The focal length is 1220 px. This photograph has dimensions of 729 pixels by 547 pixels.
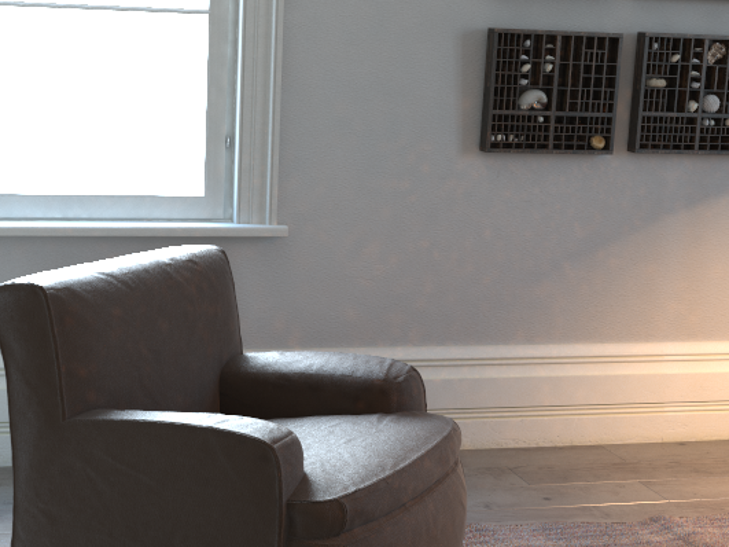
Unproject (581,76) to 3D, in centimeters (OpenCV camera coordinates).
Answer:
(73, -67, 416)

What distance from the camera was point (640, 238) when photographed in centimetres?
440

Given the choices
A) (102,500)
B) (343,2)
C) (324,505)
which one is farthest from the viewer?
(343,2)

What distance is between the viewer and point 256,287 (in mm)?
4019

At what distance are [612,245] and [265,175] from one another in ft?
4.22

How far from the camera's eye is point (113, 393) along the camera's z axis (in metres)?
2.77

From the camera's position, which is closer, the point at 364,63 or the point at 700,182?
the point at 364,63

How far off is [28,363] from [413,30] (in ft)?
6.34

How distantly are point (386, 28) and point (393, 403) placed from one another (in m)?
1.49

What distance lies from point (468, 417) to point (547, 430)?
0.30 m

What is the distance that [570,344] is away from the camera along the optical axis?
172 inches

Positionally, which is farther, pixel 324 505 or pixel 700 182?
pixel 700 182

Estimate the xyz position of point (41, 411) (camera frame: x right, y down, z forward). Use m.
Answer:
(-0.71, 0.30, 2.65)

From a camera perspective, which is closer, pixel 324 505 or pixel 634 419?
pixel 324 505

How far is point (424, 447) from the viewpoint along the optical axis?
2.78 meters

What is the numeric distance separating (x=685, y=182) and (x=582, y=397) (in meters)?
0.85

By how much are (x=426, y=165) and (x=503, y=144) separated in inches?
11.0

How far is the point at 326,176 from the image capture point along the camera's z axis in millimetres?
4028

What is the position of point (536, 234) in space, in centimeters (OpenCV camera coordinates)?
(59, -14, 429)

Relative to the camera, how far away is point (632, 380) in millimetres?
4437

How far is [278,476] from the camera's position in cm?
243

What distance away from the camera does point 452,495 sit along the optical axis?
9.35ft

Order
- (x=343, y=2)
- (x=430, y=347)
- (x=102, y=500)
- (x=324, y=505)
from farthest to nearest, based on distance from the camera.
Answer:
(x=430, y=347) > (x=343, y=2) > (x=102, y=500) > (x=324, y=505)
